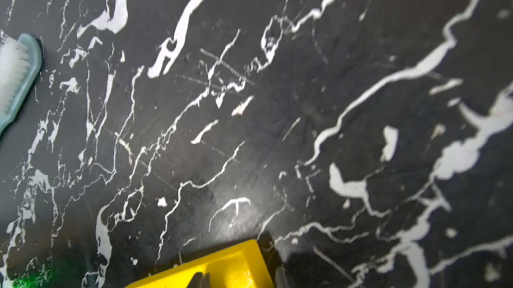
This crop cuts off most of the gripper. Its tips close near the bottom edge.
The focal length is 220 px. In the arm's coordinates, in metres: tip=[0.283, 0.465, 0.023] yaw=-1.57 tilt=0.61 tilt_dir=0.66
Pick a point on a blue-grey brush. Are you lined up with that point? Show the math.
Blue-grey brush: pixel (2, 91)
Where the gripper would land if lowered straight down: (244, 283)
Gap right in the picture ≈ -0.198 m
Gap up in the picture ≈ 0.096 m
Picture right, in the arm's axes = (cos(yaw), sin(yaw)) = (cos(-1.57), sin(-1.57)) = (0.001, -1.000)
Picture up, in the arm's axes = (-sin(yaw), cos(yaw)) = (1.000, 0.001)
Move = gap right × picture right + gap up × picture up = -0.198 × (0.001, -1.000) + 0.096 × (1.000, 0.001) = (0.096, 0.198) m
Target = tip + move = (0.283, 0.465) + (0.096, 0.198) = (0.379, 0.663) m
Distance to move = √(0.096² + 0.198²) = 0.220 m
Lined up (within 0.02 m)? 0.220 ≥ 0.02, so no
